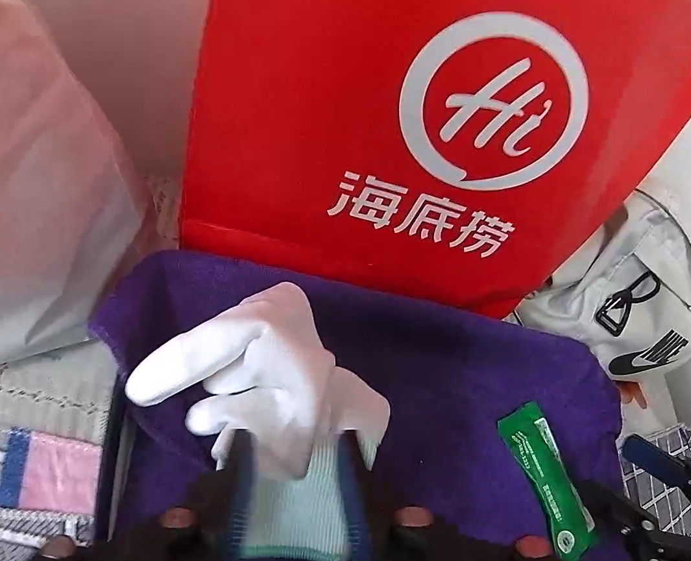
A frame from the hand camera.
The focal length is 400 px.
> Check whether the camera can see a grey Nike pouch.
Yes.
> Please tell me the depth of pixel [465, 453] as seen from the camera. In millimeters, please. Roughly is fine. Write numbers in words.
Two hundred seventeen millimetres.
> Any purple towel in view?
Yes.
> Pixel [421, 253] is less than 310 millimetres from camera, true?
Yes.
> Estimate how far from the lens the red paper bag at [365, 84] is. In millimeters, please. Roughly is fine. Write numbers in words. If something is missing from the image, reply 'n/a'.
One hundred thirty-three millimetres.
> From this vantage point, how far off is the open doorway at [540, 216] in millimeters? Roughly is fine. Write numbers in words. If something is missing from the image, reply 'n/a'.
n/a
